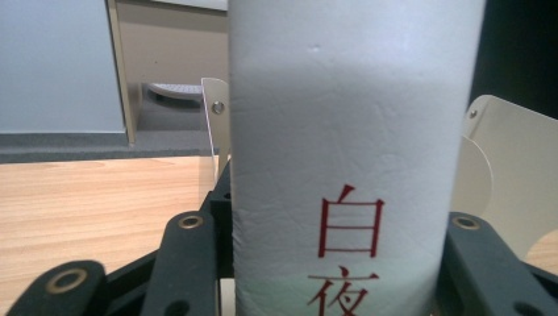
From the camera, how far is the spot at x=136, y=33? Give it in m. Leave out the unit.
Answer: 1.212
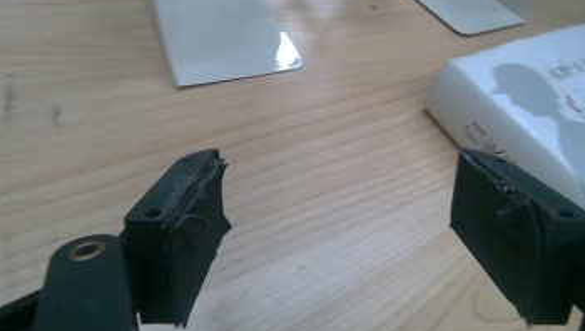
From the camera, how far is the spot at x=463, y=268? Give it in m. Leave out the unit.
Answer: 0.170
